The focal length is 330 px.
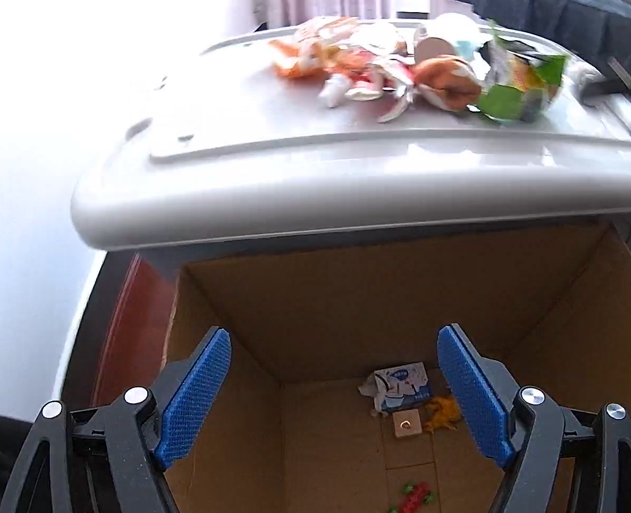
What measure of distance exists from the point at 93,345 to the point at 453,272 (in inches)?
24.06

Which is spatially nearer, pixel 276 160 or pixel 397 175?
pixel 397 175

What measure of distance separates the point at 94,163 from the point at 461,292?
348 millimetres

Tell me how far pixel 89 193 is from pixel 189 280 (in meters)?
0.108

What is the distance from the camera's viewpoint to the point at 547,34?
39.6 cm

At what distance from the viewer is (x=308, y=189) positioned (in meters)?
0.175

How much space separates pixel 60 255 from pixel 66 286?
57mm

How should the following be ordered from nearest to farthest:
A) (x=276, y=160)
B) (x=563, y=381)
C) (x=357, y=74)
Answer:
(x=276, y=160), (x=357, y=74), (x=563, y=381)

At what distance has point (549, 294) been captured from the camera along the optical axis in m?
0.273

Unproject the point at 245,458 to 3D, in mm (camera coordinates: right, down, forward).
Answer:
(-71, 197, 268)

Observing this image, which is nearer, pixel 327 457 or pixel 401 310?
pixel 401 310

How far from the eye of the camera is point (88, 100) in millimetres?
484

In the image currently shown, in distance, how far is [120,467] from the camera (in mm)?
48

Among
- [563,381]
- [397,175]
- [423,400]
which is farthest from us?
[423,400]

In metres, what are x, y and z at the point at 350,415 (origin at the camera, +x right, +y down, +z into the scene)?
(0.045, 0.221, 0.410)

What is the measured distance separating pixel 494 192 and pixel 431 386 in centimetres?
32.9

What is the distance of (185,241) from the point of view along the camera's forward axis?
190mm

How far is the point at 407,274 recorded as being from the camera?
0.776 feet

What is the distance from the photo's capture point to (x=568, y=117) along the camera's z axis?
214 millimetres

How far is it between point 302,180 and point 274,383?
0.334m

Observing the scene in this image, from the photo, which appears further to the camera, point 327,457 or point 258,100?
point 327,457

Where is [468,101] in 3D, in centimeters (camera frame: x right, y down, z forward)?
(11.5, -11.9, 20.8)

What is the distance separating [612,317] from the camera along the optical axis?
0.195 meters
